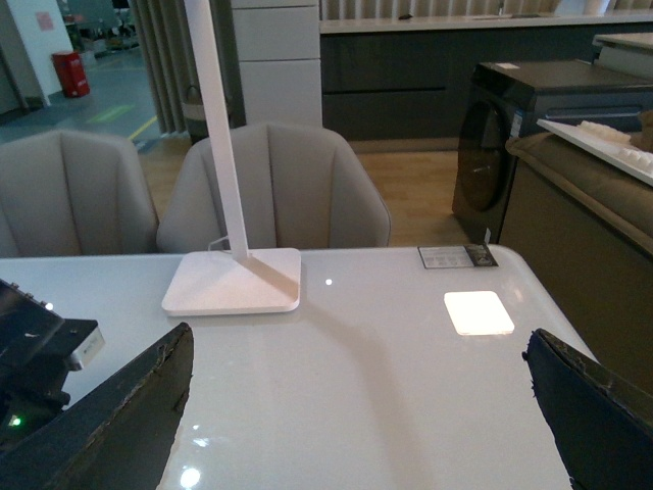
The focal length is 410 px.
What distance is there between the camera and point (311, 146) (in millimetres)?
919

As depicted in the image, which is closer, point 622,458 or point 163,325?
point 622,458

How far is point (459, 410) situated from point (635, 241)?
95.9cm

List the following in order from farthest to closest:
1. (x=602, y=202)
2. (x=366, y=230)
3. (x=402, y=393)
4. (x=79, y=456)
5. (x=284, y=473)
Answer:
(x=602, y=202)
(x=366, y=230)
(x=402, y=393)
(x=284, y=473)
(x=79, y=456)

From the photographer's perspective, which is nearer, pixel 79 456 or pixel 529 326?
pixel 79 456

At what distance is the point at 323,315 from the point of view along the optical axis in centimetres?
66.4

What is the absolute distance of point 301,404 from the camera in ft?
1.696

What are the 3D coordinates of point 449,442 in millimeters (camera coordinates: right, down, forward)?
(142, 223, 468)

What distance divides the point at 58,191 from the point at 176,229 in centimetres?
36.6

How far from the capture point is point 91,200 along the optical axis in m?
0.968

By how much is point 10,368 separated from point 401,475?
375 mm

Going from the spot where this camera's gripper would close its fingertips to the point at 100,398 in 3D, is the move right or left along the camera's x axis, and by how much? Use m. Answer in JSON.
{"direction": "left", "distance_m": 0.048}

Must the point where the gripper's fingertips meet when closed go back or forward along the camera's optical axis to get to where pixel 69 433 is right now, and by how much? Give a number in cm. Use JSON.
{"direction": "back", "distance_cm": 3.5}

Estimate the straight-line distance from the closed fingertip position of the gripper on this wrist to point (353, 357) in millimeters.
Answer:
501

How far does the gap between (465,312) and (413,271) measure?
0.137 metres

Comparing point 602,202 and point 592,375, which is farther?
point 602,202

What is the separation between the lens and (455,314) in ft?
2.148

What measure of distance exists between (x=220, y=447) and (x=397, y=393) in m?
0.227

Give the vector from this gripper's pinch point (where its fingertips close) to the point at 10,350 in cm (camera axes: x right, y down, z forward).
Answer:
(-21.3, 4.3, 16.1)

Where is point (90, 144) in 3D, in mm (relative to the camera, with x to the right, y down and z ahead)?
(-551, -246, 939)

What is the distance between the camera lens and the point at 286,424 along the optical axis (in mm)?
493

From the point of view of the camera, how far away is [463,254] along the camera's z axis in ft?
2.632

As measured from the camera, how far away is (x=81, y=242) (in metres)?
1.018

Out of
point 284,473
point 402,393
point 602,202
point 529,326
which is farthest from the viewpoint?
point 602,202

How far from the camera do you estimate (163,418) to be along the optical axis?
0.084m

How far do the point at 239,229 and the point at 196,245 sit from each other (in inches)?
8.35

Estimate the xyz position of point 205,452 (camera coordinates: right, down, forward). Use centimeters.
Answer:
(-13.9, 23.3, 46.3)
